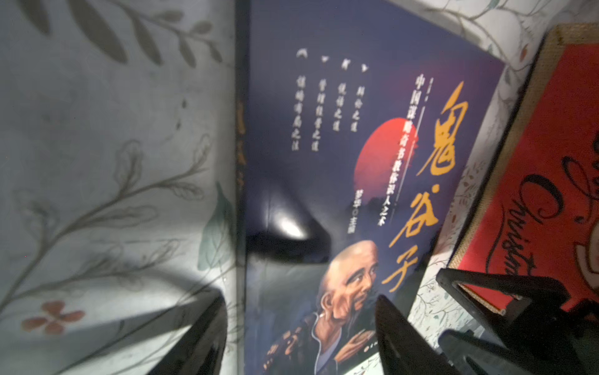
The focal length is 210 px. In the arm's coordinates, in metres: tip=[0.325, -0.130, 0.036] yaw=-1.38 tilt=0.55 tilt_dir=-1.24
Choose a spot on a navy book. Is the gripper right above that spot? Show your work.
Navy book: pixel (365, 91)
Spot straight below the gripper: (299, 306)
Error right in the image: about 0.028 m
Error up in the image: about 0.083 m
Image right, in the arm's axes = (cos(yaw), sin(yaw)) = (cos(-1.38), sin(-1.38)) = (0.190, -0.982)
Image up, in the arm's axes = (-sin(yaw), cos(yaw)) = (0.982, 0.190)
Move = error right * image right + error up * image up = 0.028 * (0.190, -0.982) + 0.083 * (0.982, 0.190) = (0.087, -0.012) m
Target = tip + move = (0.325, -0.130) + (0.087, -0.012) = (0.412, -0.142) m
Length of the move = sqrt(0.087^2 + (-0.012)^2) = 0.088 m
Lined up (within 0.02 m)? 0.088 >= 0.02, so no
